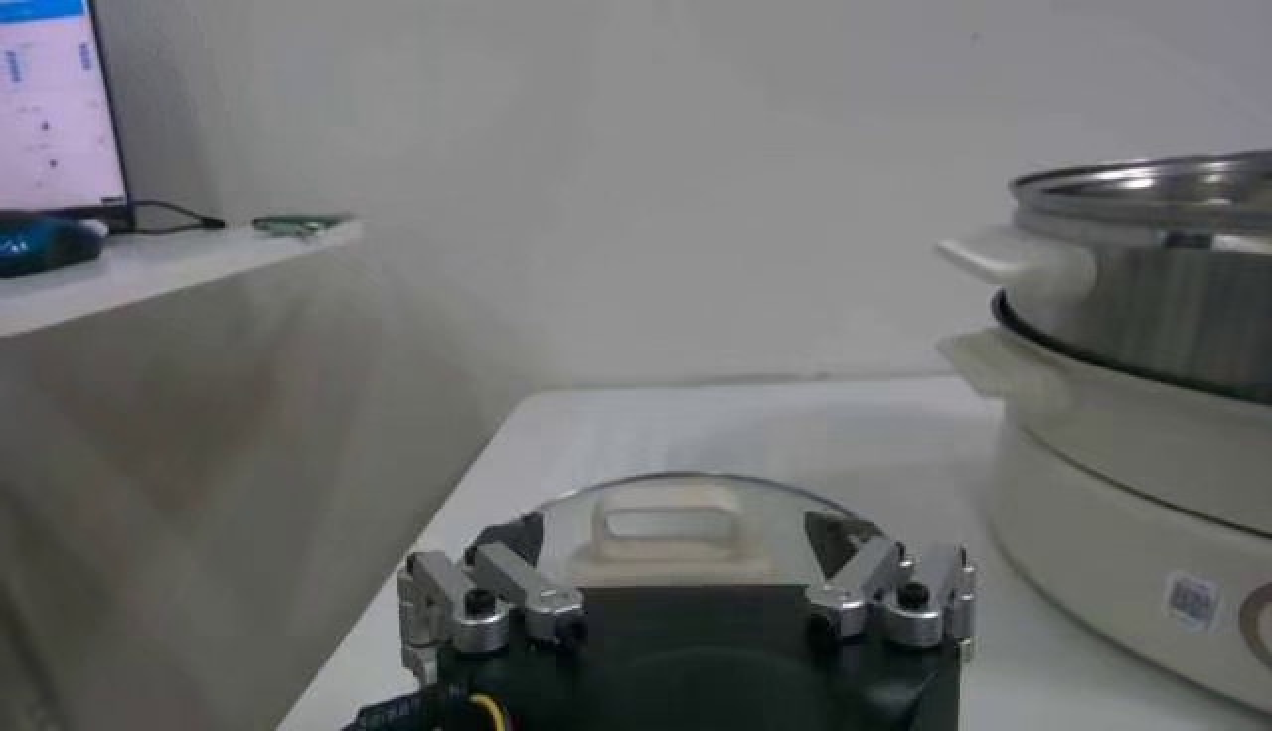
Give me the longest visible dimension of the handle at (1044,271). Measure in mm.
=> 77
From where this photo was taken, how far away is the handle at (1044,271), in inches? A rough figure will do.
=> 12
